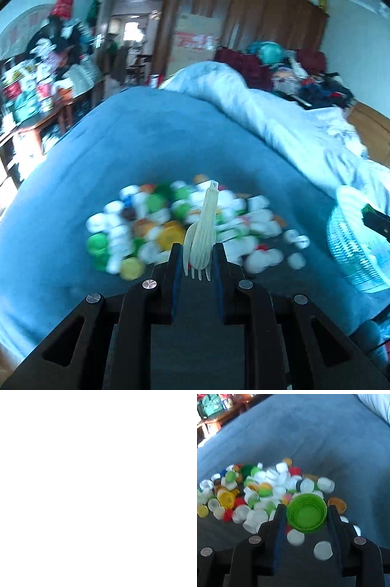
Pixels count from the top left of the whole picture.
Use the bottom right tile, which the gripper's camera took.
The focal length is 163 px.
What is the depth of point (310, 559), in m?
0.248
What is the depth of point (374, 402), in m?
0.672
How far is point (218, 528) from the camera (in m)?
0.299
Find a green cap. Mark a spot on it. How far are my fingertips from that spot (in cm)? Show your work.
Where the fingertips would meet: pixel (305, 512), depth ≈ 12.9 cm
Green cap: pixel (306, 515), depth ≈ 11.3 cm
Ahead = object depth - fingertip depth = 11.3 - 12.9 = -1.6 cm
Right of the fingertips ≈ 0.0 cm
Down from the fingertips ≈ -0.2 cm
Straight-line distance = sqrt(ahead^2 + right^2 + down^2) = sqrt((-1.6)^2 + 0.0^2 + (-0.2)^2) = 1.6 cm
